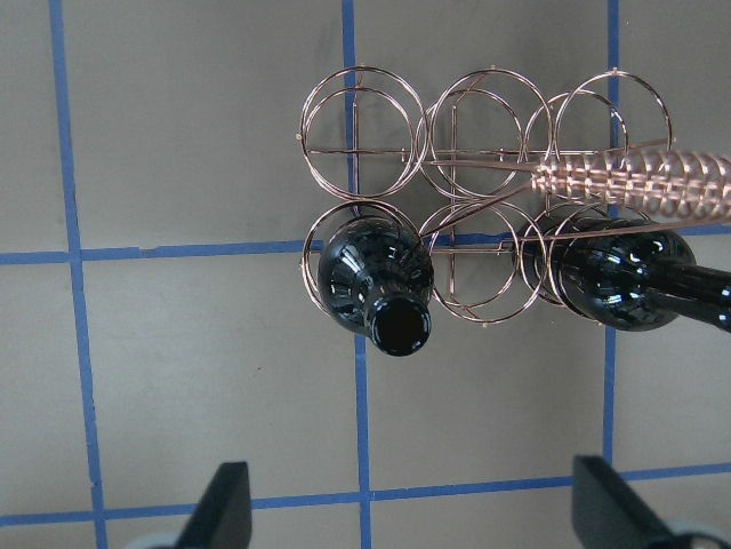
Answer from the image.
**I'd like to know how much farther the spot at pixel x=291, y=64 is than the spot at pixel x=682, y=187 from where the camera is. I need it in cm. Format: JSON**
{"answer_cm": 29.6}

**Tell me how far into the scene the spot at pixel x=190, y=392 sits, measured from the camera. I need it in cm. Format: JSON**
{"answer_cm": 47.9}

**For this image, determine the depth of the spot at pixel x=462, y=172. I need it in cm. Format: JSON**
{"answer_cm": 47.6}

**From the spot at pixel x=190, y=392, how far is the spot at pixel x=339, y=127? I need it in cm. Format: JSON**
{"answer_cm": 27.1}

